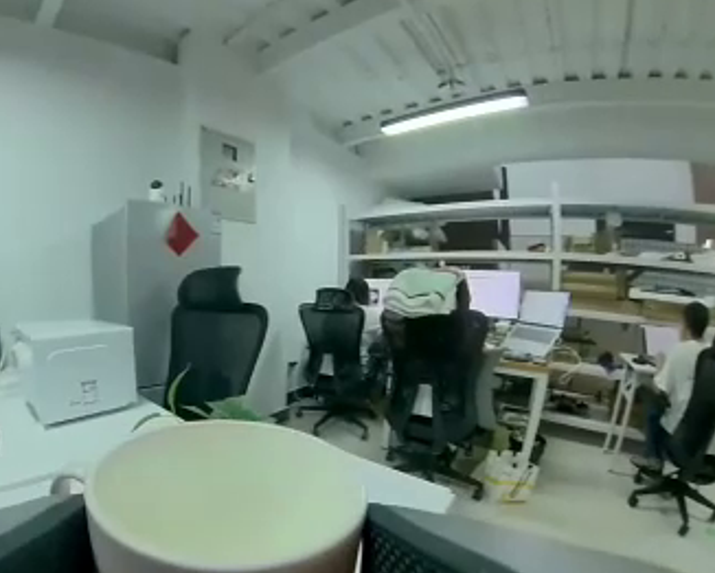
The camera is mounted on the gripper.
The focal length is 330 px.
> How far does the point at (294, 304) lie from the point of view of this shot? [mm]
2808 mm.
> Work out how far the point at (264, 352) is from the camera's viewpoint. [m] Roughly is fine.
2.39 m.
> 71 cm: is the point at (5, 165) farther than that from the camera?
Yes.
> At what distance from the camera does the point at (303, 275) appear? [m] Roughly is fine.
2.97 m.
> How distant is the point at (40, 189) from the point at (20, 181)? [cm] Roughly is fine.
11 cm.
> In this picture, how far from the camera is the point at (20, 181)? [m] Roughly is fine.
1.06 m.
